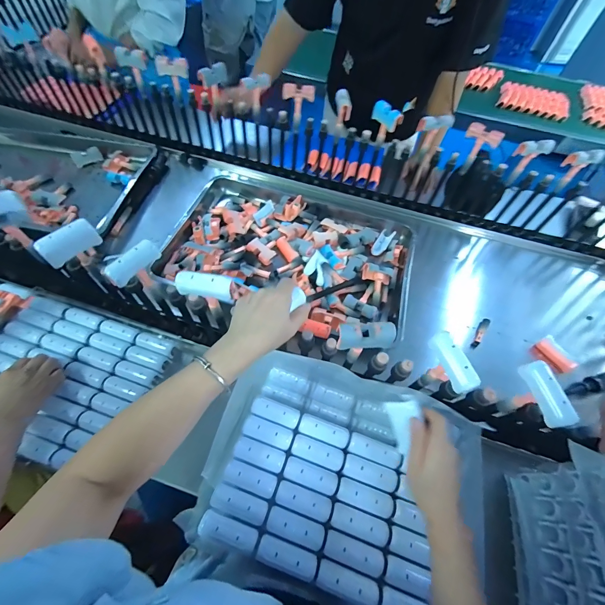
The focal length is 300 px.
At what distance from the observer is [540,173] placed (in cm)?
73.9

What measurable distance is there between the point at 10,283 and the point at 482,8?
1244mm

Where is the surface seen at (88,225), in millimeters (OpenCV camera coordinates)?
(-324, -116, 457)

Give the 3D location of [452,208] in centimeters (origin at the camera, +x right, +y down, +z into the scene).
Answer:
(43.2, -27.2, 87.3)

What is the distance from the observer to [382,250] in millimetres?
808

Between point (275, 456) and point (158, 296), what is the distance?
1.063ft

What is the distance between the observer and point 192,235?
784 mm

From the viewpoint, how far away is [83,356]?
22.24 inches

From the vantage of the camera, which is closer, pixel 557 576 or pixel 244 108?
pixel 557 576

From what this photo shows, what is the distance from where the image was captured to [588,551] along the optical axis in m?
0.368

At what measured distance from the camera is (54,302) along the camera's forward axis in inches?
25.28

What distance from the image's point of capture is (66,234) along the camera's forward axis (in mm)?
442

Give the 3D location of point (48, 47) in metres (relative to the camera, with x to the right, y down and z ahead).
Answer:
(-0.654, -0.657, 0.779)

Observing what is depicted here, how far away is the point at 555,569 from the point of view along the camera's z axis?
40.2 cm

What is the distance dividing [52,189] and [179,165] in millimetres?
354

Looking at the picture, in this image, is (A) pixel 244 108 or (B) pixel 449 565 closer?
(B) pixel 449 565

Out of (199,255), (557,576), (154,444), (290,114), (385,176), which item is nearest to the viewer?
(154,444)

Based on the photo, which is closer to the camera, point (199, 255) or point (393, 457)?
point (393, 457)

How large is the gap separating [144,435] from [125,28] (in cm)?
136.6

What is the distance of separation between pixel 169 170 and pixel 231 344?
876mm

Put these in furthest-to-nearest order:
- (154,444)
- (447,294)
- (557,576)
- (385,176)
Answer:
1. (447,294)
2. (385,176)
3. (557,576)
4. (154,444)

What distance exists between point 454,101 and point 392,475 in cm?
101.3

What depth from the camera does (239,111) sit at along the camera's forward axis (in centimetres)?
84.0
